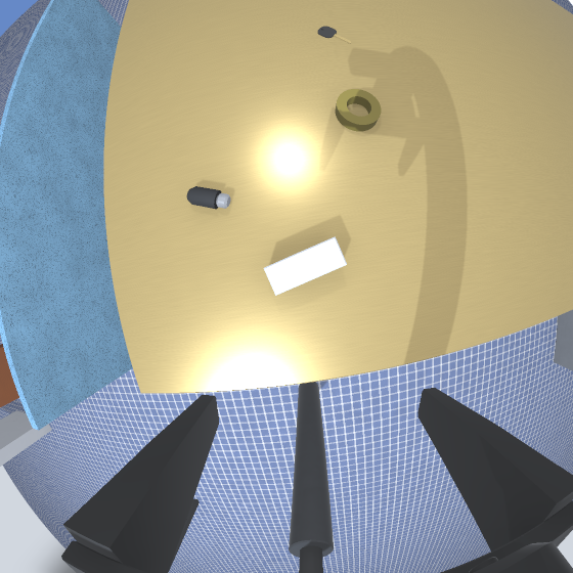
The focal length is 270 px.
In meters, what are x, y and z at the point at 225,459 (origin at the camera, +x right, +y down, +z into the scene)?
(-0.322, 0.919, 1.197)

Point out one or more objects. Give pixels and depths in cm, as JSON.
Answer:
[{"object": "block", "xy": [305, 266], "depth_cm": 27.6}, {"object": "key", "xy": [331, 33], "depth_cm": 27.8}, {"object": "plug", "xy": [208, 197], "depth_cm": 29.4}]

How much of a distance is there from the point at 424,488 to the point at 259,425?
3.653 ft

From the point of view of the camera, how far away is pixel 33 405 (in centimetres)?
23.8

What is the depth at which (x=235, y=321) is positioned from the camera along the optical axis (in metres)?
0.33

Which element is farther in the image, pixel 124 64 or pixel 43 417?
pixel 124 64

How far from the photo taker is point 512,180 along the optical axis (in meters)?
0.28

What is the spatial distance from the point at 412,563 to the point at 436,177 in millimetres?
2869

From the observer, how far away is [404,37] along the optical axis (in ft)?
0.89

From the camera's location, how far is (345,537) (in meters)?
1.23

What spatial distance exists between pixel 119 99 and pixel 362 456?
1595mm

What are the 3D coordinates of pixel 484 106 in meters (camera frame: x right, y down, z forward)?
(0.313, -0.284, 0.275)

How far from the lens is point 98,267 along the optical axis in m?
0.46

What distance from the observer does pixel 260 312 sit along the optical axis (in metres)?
0.33

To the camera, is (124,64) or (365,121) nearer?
(365,121)

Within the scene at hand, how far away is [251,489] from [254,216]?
153.1 cm

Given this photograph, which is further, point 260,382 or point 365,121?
point 260,382

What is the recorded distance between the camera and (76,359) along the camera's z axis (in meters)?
0.35
